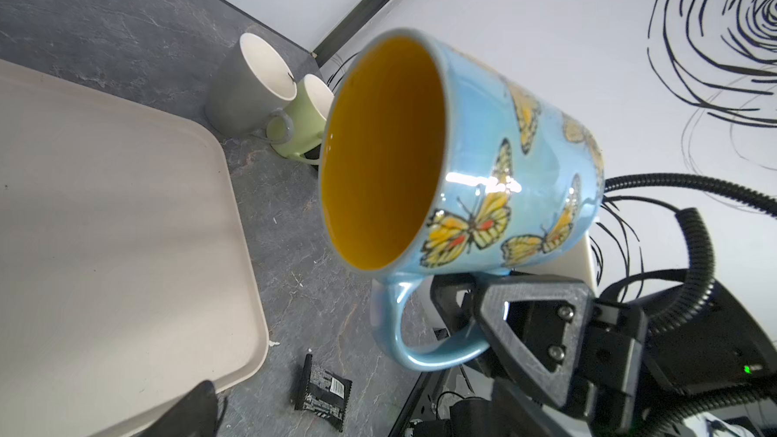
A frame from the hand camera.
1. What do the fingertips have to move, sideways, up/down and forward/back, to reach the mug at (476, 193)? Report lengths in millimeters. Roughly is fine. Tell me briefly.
38 millimeters right, 56 millimeters up and 23 millimeters forward.
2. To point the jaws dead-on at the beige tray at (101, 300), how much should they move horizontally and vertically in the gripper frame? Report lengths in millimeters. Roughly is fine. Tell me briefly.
Move 189 millimeters left and 57 millimeters down.
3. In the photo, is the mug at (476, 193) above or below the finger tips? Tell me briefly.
The mug at (476, 193) appears above the finger tips in the photo.
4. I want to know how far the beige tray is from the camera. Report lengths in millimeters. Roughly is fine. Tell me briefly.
Roughly 220 millimeters from the viewpoint.
